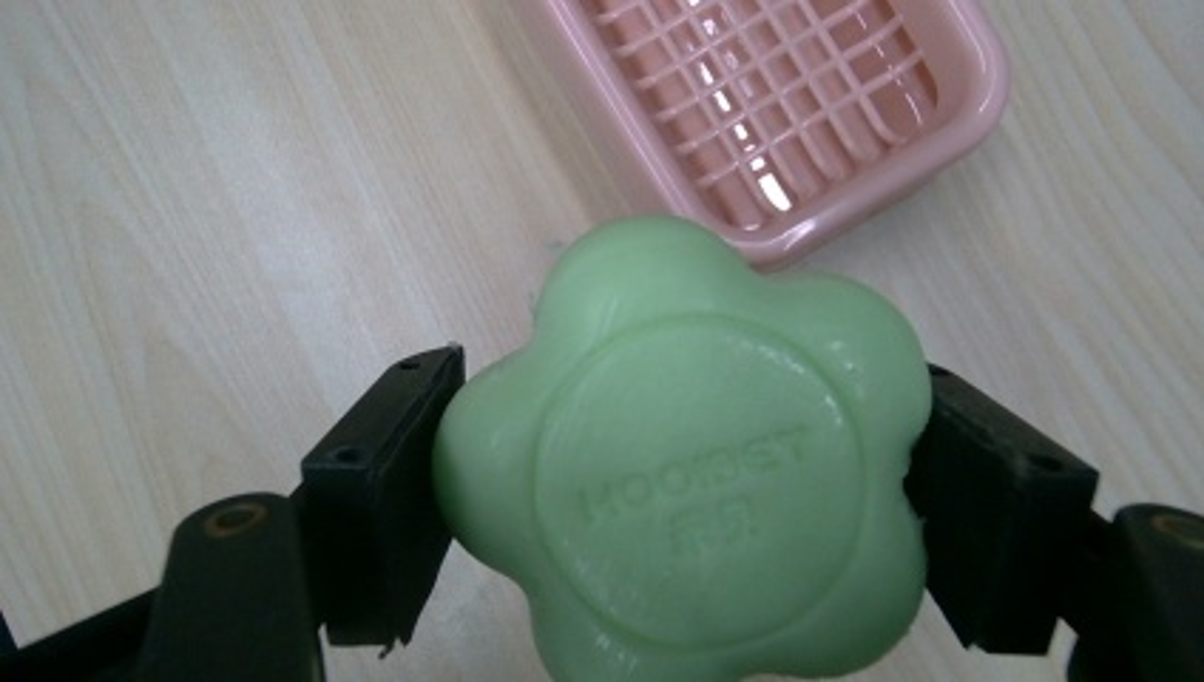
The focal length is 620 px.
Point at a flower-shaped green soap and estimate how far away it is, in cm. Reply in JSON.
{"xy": [671, 453], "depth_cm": 6.9}
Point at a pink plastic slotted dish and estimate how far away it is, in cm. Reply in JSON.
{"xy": [776, 112], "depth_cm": 15.7}
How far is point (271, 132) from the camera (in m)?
0.174
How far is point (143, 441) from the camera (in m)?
0.171
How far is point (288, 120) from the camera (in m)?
0.174
